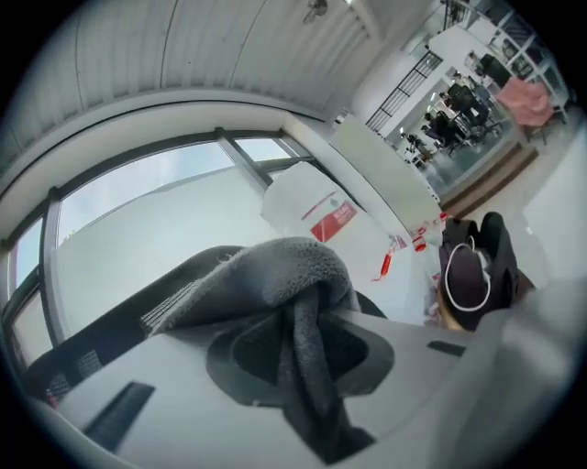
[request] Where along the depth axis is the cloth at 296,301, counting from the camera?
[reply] That's 89 mm.
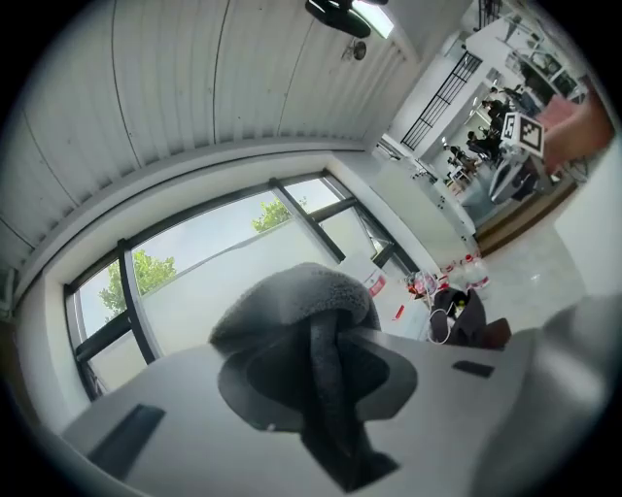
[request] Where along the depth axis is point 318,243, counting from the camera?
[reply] That's 1499 mm.
